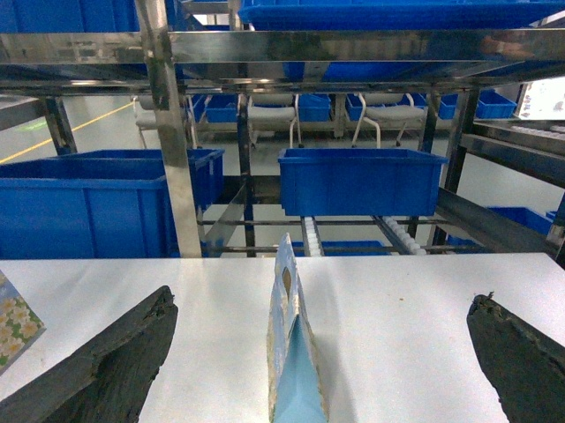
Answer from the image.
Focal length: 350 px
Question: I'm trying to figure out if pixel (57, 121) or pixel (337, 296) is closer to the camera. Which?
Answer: Pixel (337, 296).

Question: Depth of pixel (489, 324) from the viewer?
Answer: 9 cm.

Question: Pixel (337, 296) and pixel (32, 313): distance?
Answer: 41 cm.

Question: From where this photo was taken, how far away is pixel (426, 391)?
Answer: 38 cm.

